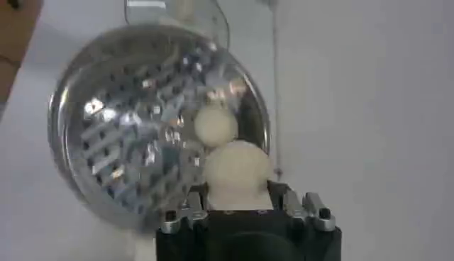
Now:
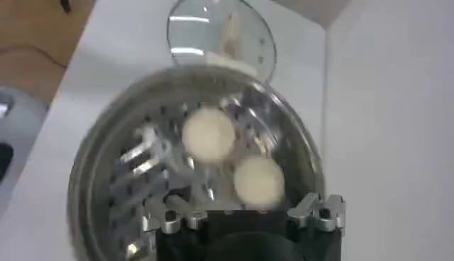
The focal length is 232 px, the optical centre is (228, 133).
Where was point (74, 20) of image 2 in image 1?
[24, 14]
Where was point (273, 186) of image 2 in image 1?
[227, 126]
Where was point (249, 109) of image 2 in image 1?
[202, 67]
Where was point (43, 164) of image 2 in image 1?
[14, 138]
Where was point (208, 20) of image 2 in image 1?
[163, 2]
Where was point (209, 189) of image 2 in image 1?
[174, 136]
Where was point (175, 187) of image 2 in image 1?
[143, 135]
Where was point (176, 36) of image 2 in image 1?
[134, 17]
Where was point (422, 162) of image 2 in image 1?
[350, 103]
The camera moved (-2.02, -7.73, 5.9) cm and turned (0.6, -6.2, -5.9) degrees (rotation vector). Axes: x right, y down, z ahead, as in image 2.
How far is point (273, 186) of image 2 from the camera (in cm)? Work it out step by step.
Same point in image 1: (227, 126)
Lens distortion: small
Without the rotation = (227, 126) rotated by (-0.6, 6.2, 5.9) degrees = (253, 130)
Disparity in y = 130 − 186 = -56 px
Pixels from centre = 130 − 133 = -3 px
Depth = (focal length × move down − pixels from centre × move ahead) / disparity = (232 × (-7.73) − (-3) × 5.9) / (-56) = (-1793.36 − (-17.7)) / (-56) = -1775.66 / (-56) = 31.7 cm
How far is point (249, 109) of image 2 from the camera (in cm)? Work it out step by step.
Same point in image 1: (202, 67)
Lens distortion: small
Without the rotation = (202, 67) rotated by (-0.6, 6.2, 5.9) degrees = (234, 69)
Disparity in y = 69 − 109 = -40 px
Pixels from centre = 69 − 133 = -64 px
Depth = (focal length × move down − pixels from centre × move ahead) / disparity = (232 × (-7.73) − (-64) × 5.9) / (-40) = (-1793.36 − (-377.6)) / (-40) = -1415.76 / (-40) = 35.4 cm
